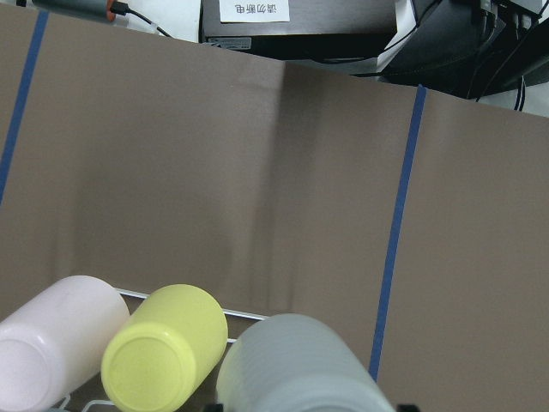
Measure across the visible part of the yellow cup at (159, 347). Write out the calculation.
Physical size ≈ 5.8 cm
Endpoints: (127, 321), (201, 381)
Size in the image = √((201 - 127)² + (381 - 321)²) = 95 px
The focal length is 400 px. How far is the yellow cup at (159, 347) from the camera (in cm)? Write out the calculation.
Distance from the camera = focal length · physical size / size in the image = 400 · 5.8 / 95 = 24.4 cm
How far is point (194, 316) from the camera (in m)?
0.267
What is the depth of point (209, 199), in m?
0.404
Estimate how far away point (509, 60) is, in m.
0.477
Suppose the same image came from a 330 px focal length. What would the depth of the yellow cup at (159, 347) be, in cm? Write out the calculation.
Distance from the camera = focal length · physical size / size in the image = 330 · 5.8 / 95 = 20.1 cm
